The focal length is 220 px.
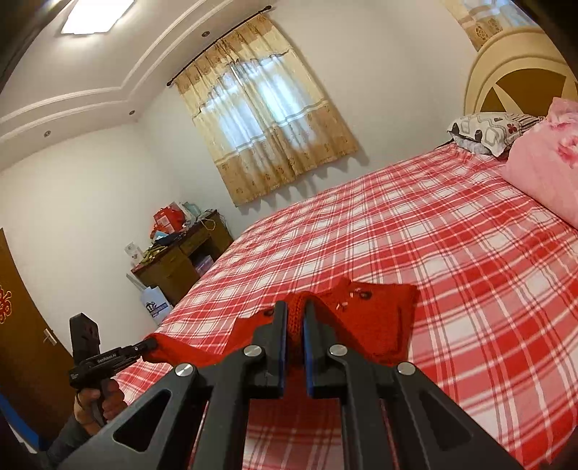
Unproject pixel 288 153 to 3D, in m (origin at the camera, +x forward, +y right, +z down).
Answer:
(2.184, -0.038, -1.007)

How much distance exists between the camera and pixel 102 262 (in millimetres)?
1701

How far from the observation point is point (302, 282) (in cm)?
60.5

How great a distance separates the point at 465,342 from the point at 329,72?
2.412 metres

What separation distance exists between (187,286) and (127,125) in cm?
253.7

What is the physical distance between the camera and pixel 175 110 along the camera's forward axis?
7.247ft

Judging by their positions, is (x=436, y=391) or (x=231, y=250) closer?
(x=436, y=391)

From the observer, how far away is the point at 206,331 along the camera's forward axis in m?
0.620

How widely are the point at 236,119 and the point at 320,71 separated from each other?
1.066m

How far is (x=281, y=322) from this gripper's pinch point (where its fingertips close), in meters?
0.028

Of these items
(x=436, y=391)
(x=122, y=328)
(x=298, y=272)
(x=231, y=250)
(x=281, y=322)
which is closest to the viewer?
(x=436, y=391)

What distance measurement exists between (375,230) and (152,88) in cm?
333.8

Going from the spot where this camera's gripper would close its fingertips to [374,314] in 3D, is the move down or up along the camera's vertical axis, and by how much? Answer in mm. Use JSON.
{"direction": "down", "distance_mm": 76}

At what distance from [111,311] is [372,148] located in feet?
10.303

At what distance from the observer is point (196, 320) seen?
71.4 centimetres

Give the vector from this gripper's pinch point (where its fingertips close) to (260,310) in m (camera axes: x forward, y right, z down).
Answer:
(0.440, -0.083, 0.124)

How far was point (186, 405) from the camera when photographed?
0.054m

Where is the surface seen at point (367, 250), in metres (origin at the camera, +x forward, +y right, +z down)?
(0.576, 0.203, 0.002)

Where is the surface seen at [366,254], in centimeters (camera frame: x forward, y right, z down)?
(56.4, 19.6, 1.2)

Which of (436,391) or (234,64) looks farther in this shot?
(234,64)

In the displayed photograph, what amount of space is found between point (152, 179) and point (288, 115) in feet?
6.493

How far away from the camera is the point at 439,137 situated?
169.3cm

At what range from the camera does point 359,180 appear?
1.284 m

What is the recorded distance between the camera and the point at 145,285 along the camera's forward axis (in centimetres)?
204.8

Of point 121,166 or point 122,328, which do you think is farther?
point 121,166

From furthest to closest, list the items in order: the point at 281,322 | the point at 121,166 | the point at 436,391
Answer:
the point at 121,166 → the point at 281,322 → the point at 436,391

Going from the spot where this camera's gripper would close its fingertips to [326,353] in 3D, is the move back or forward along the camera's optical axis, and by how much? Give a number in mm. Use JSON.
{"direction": "back", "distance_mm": 48}
